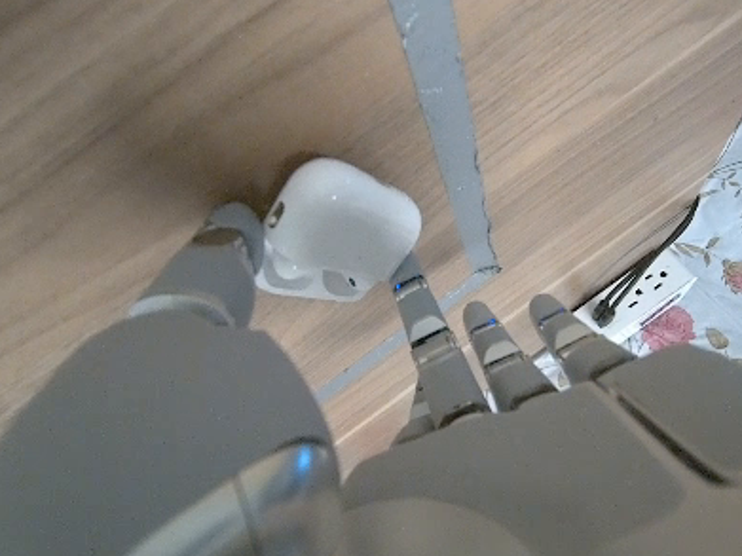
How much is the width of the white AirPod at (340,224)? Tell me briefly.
That'd be about 46 millimetres.

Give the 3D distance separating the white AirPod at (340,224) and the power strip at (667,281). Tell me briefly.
approx 414 millimetres

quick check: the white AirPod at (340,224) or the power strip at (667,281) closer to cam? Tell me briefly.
Should be the white AirPod.

